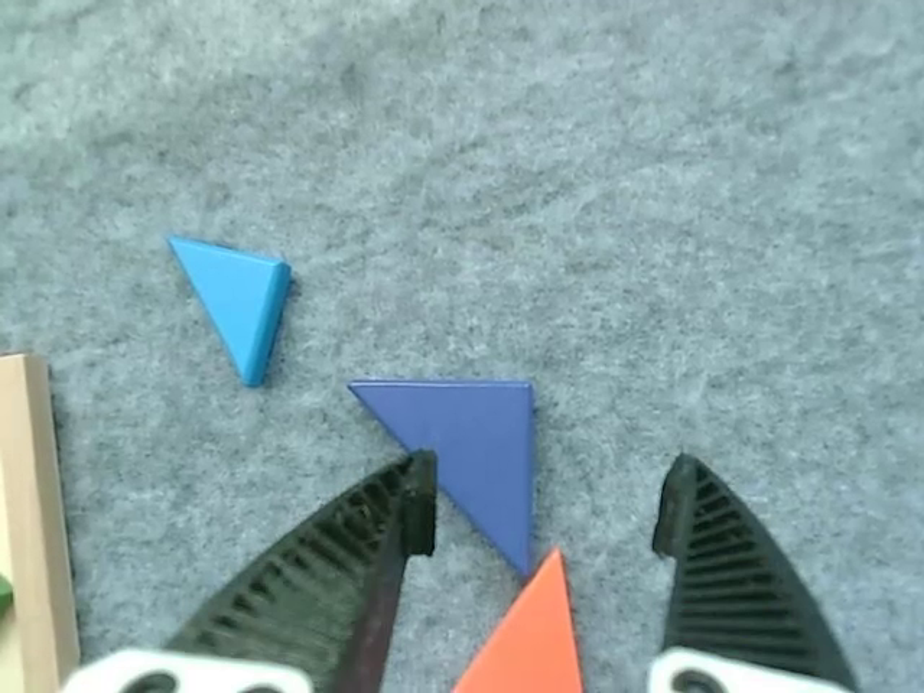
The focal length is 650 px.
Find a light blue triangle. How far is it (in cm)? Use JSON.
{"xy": [237, 298], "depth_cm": 17.2}
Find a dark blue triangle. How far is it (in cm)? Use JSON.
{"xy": [471, 439], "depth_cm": 16.0}
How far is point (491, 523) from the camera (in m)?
0.157
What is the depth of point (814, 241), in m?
0.166
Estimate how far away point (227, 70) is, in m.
0.192
